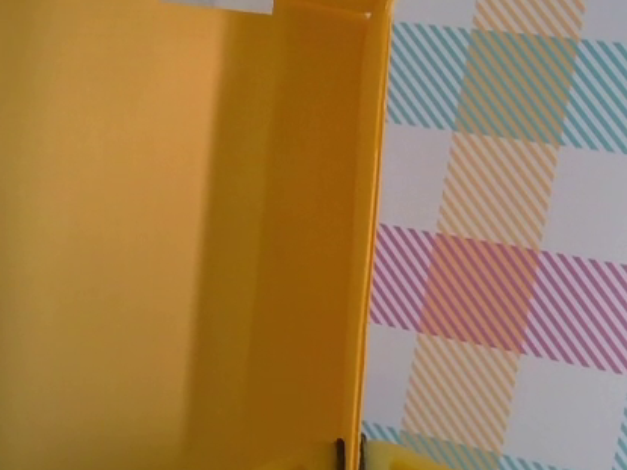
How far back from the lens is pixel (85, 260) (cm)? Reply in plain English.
The z-distance from the camera to pixel (85, 260) is 10.1 centimetres.

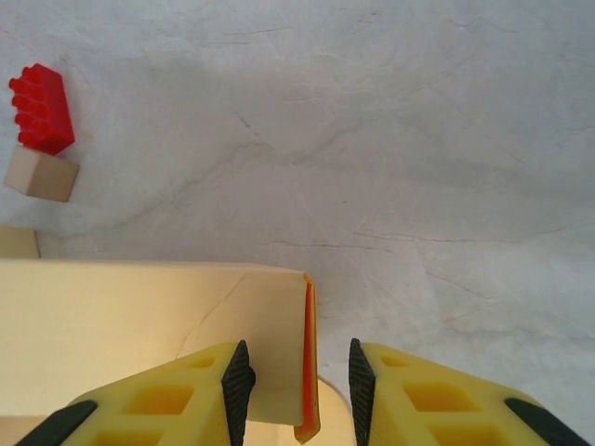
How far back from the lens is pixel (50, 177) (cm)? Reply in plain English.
The z-distance from the camera to pixel (50, 177) is 25.4 centimetres.

